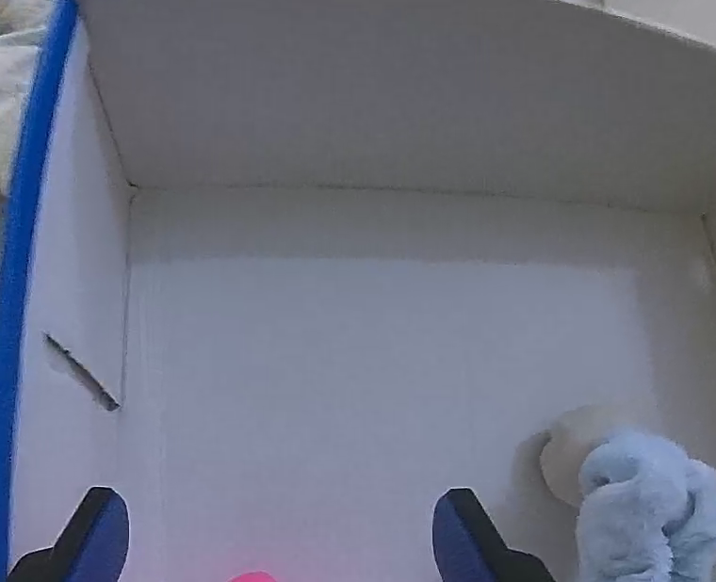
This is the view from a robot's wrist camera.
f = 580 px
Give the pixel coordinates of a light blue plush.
column 650, row 532
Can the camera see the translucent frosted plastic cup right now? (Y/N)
N
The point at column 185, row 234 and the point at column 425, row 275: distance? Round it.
4 inches
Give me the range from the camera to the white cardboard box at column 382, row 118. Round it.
9 inches
